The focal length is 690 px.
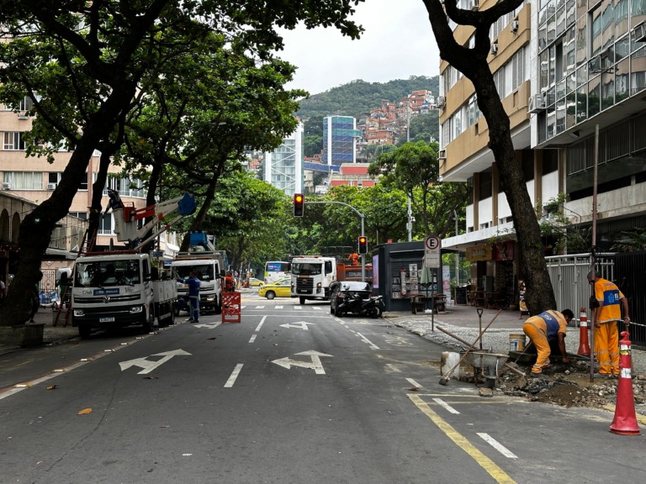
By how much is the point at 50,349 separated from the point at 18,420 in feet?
31.0

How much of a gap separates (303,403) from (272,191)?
44.1 m

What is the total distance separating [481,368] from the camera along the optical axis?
1129 centimetres

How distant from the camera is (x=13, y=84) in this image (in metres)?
22.8

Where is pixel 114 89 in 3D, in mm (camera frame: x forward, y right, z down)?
(17938, -5408, -3966)

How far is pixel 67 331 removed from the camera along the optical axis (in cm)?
2217

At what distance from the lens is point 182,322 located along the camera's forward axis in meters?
26.6

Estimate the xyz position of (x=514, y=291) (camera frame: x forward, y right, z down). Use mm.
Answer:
(33781, 9362, 2407)

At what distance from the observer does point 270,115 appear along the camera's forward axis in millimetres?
26547

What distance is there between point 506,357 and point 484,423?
10.5 feet

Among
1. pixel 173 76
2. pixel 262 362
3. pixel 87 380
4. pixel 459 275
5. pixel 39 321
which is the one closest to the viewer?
pixel 87 380

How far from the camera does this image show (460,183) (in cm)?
4512

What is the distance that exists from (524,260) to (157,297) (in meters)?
13.2

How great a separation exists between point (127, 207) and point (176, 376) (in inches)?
487

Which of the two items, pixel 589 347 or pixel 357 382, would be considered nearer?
pixel 357 382

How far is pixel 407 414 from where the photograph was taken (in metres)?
8.63

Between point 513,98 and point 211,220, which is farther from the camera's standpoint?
point 211,220

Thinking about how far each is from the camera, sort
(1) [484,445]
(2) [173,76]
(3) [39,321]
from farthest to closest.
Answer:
1. (3) [39,321]
2. (2) [173,76]
3. (1) [484,445]

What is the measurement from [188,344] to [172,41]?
939 centimetres

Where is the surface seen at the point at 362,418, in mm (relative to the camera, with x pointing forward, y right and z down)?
(8289, 480, 2126)

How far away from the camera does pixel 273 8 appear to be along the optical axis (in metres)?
14.8

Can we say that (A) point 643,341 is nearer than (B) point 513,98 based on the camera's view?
Yes

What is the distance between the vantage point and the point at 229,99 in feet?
78.7
